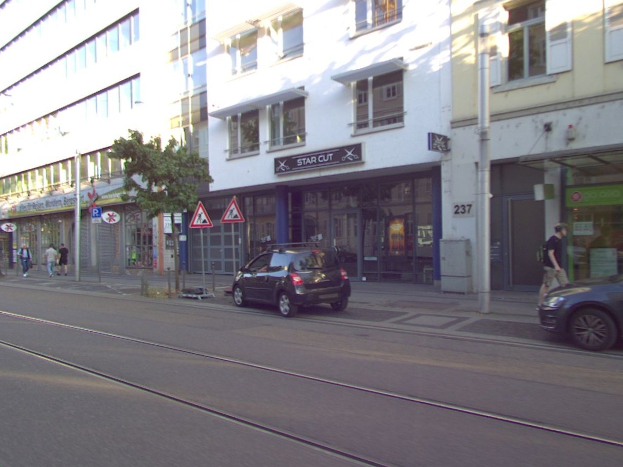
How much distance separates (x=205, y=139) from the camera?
23.1 meters

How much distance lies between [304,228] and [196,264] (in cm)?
776

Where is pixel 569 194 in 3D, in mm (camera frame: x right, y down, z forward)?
(6153, -898, 12303)

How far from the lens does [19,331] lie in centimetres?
950

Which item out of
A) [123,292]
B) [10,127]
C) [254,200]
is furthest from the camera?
[10,127]

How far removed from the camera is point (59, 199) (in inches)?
1228

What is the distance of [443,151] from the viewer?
46.8 ft

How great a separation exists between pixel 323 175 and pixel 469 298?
6649 mm

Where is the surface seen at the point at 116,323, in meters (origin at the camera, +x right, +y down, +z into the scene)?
(-4.00, 1.79, 10.57)

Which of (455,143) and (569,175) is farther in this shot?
(455,143)

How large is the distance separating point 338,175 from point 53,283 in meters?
15.1

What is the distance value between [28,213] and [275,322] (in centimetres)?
3004

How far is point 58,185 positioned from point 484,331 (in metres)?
26.5

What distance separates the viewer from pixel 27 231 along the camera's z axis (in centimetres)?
3766

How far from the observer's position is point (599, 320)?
7.43 m

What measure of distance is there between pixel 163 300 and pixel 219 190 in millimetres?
6686

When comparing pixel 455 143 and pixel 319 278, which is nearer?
pixel 319 278

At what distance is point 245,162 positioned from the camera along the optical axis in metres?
20.1

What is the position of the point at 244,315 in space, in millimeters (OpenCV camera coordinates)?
(-1542, 1838, 11845)

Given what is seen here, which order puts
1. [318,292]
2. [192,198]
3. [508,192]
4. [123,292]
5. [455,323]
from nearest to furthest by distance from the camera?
[455,323], [318,292], [508,192], [192,198], [123,292]

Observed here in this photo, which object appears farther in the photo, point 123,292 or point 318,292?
point 123,292

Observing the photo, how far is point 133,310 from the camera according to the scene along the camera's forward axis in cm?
1280

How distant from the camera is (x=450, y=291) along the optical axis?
13971 mm
